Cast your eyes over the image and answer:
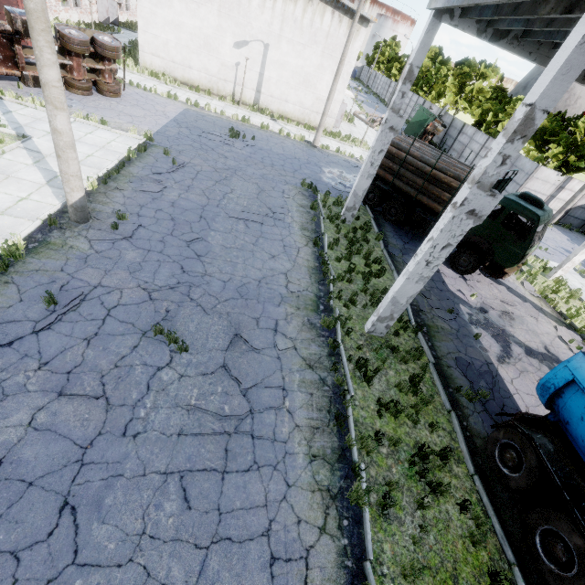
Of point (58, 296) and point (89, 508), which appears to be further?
point (58, 296)

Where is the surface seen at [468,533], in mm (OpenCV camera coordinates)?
(3490, 4777, 5801)

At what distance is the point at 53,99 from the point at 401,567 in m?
12.0

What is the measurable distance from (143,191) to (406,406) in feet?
37.7

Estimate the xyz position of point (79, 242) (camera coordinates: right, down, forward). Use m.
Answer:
(-6.09, -1.42, 8.35)

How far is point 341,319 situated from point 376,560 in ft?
17.7

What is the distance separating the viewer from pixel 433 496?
6137mm

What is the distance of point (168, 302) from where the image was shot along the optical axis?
7.77 metres

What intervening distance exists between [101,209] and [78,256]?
248 cm

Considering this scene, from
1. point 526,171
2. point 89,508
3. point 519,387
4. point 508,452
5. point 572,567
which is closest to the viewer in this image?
point 89,508

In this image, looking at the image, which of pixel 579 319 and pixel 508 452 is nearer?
pixel 508 452

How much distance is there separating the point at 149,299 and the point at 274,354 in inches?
141

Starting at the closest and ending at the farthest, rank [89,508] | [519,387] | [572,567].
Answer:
[89,508] < [572,567] < [519,387]

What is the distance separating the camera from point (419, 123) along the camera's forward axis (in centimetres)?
3644

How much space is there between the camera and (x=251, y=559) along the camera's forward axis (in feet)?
15.1

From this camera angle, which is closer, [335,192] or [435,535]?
[435,535]

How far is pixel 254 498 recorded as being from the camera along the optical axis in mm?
5207

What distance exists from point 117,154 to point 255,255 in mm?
8168

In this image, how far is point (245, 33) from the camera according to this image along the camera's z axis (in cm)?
2202

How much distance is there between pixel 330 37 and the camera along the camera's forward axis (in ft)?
72.7

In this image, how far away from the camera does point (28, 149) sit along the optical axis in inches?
429

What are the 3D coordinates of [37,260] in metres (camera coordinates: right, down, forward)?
(-6.54, -0.83, 7.51)

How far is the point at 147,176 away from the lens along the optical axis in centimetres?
1184
